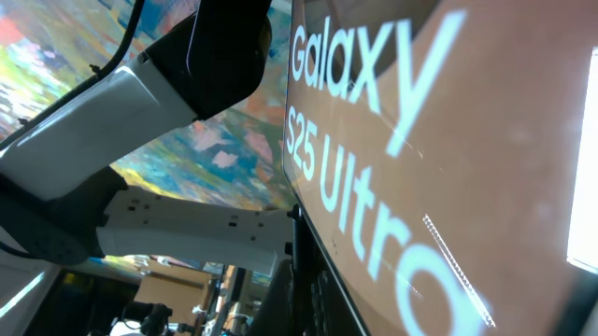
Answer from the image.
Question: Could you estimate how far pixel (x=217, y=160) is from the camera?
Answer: about 133 cm

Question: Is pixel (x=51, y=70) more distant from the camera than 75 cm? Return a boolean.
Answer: true

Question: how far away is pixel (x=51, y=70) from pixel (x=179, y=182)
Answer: about 71 cm

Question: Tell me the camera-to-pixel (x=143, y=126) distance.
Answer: about 22 cm

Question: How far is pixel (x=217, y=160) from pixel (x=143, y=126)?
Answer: about 113 cm

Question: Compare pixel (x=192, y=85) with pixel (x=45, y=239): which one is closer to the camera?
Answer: pixel (x=192, y=85)

